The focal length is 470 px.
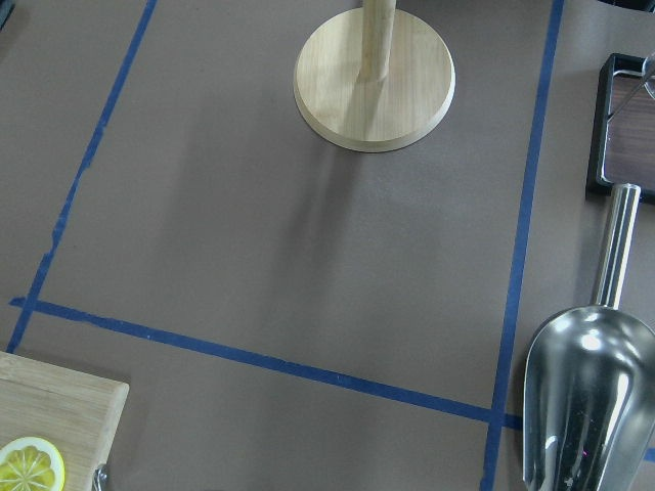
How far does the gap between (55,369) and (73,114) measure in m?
0.243

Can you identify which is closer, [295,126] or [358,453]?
[358,453]

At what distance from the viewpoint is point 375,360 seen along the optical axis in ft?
1.259

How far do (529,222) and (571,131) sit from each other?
0.098 meters

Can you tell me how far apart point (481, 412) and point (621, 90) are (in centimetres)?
31.5

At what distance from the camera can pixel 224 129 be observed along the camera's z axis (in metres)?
0.447

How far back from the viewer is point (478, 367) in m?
0.378

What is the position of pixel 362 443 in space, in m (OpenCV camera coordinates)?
(0.026, 0.155, 0.368)

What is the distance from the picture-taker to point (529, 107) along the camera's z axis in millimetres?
437

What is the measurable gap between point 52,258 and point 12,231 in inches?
1.93

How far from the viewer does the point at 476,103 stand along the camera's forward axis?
1.446 ft

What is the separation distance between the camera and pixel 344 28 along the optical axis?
0.456 meters

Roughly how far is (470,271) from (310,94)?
216 millimetres

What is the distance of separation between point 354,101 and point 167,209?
19.7 centimetres

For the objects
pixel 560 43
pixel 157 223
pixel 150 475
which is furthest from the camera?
pixel 560 43

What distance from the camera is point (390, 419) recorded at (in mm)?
371

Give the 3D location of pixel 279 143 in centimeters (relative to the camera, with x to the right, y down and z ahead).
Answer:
(-4.5, -9.3, 44.0)

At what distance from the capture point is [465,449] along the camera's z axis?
0.363 meters

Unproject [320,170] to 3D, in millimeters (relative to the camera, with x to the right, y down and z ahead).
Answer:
(-7, -67, 431)

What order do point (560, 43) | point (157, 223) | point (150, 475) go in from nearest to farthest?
1. point (150, 475)
2. point (157, 223)
3. point (560, 43)

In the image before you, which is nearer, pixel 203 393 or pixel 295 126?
pixel 203 393

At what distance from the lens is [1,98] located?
1.536 ft

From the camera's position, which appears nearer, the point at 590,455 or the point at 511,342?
the point at 590,455
